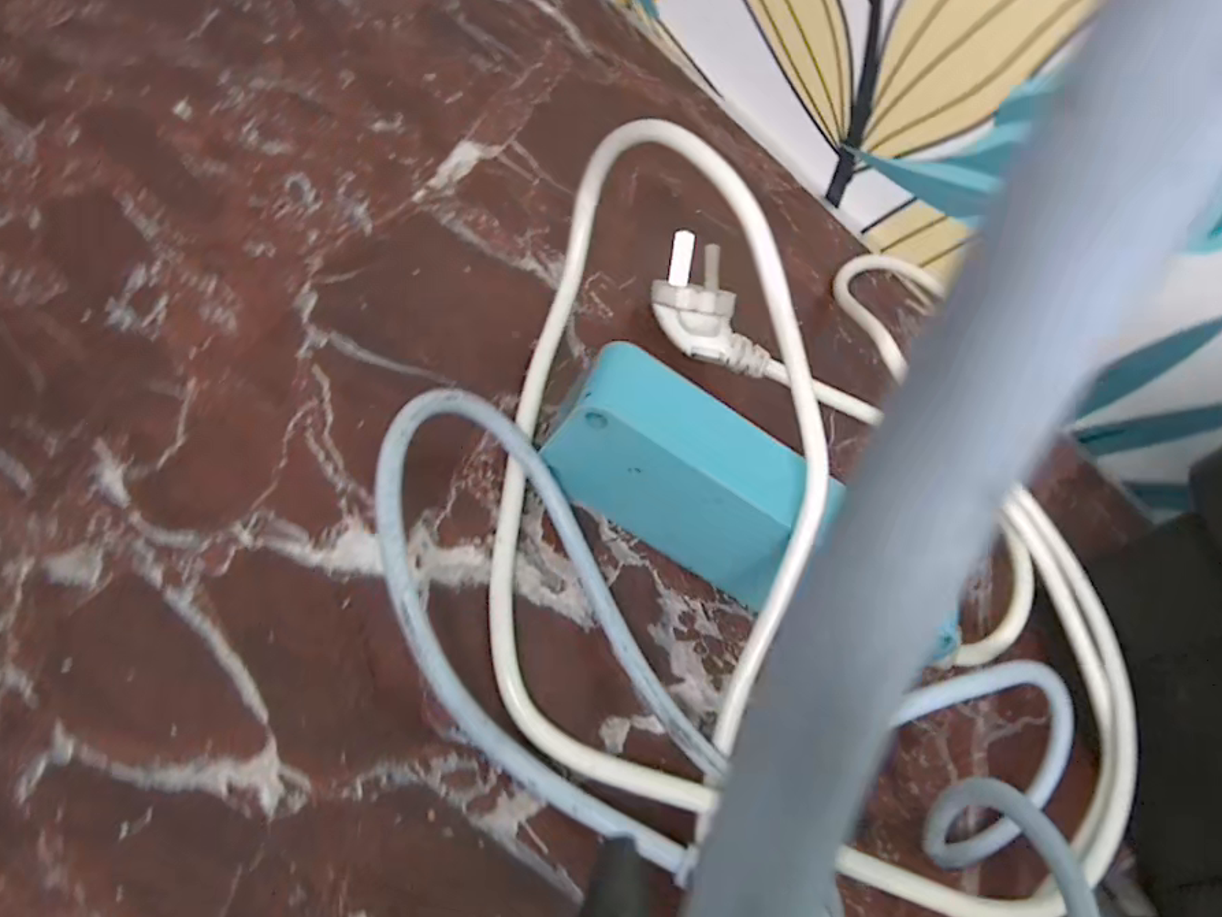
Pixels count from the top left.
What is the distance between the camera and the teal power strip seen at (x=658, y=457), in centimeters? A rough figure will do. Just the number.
31
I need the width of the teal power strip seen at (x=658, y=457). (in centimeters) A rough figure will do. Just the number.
6
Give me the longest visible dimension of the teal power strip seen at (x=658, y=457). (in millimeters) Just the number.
85
